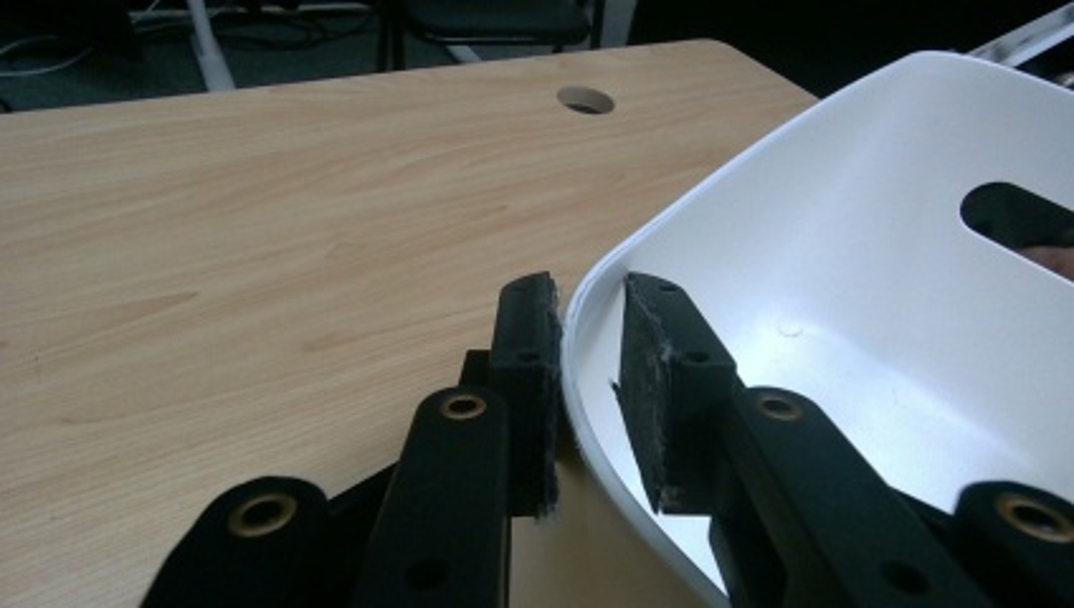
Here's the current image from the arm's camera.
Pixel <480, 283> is 0 millimetres above the tabletop.
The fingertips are 124 millimetres off the tabletop.
